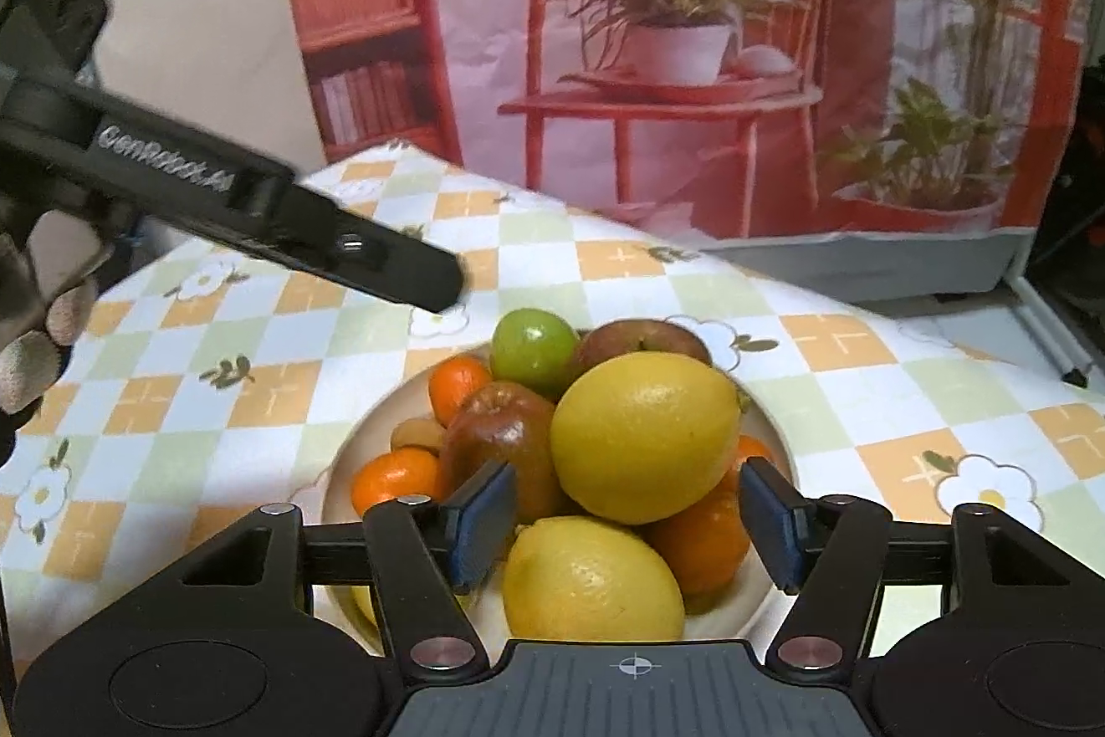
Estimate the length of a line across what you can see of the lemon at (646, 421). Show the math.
Real span: about 5.6 cm
Edges: (617, 521), (667, 353)
Span in pixels = sqrt((667 - 617)^2 + (521 - 353)^2) = 175 px
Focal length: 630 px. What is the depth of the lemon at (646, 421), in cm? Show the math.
Distance from the camera = focal length * real span / span in pixels = 630 * 5.6 / 175 = 20.2 cm
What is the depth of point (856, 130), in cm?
88.3
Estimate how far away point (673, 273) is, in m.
0.409
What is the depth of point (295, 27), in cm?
69.6
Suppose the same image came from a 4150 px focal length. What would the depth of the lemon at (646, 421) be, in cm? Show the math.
Distance from the camera = focal length * real span / span in pixels = 4150 * 5.6 / 175 = 132.8 cm
